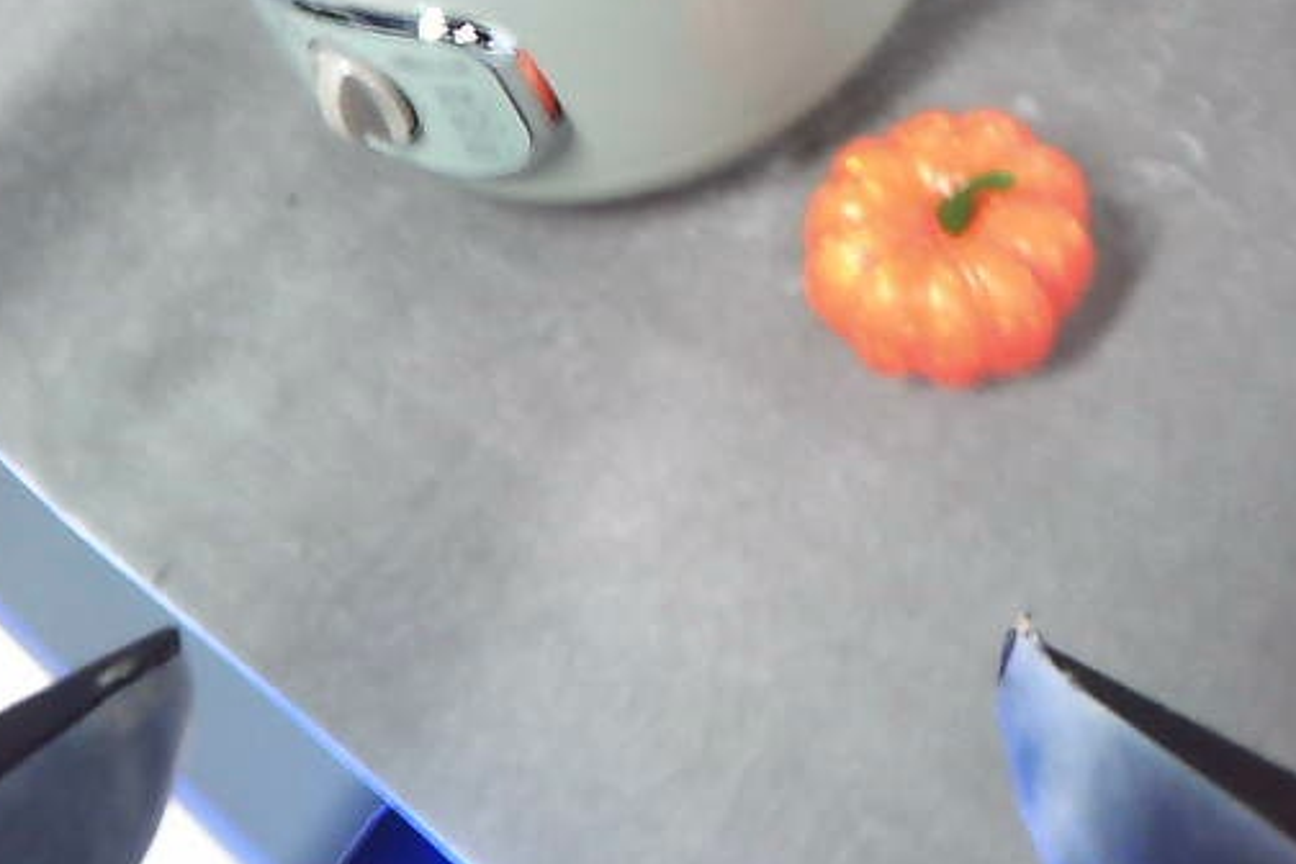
Input: Determine the physical width of the pumpkin. Give it in m. Tell me briefly.
Output: The real width of the pumpkin is roughly 0.080 m.
